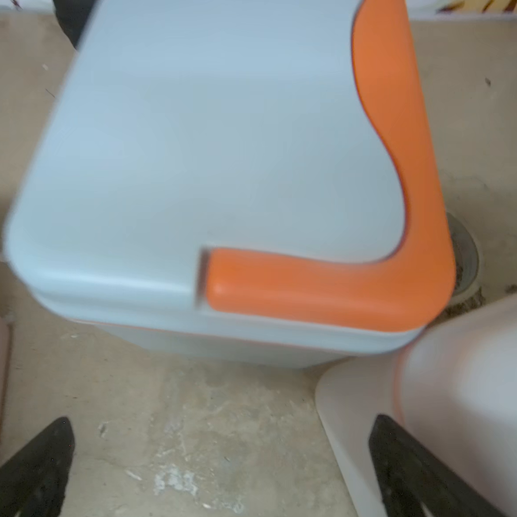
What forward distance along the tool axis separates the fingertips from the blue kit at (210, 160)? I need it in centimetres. 4.6
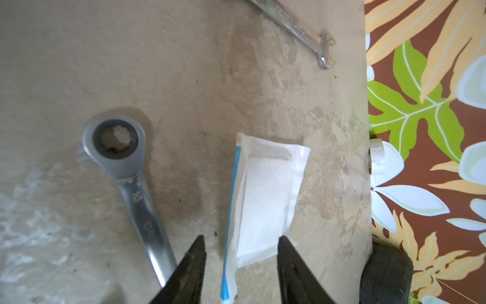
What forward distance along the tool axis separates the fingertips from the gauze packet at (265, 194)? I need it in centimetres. 4.8
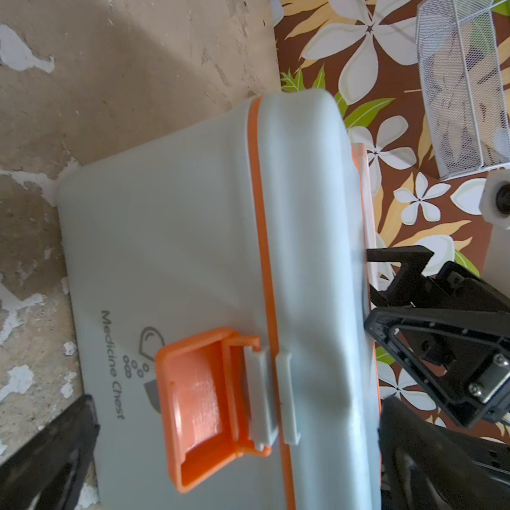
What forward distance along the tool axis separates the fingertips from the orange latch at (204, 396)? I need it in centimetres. 0.9
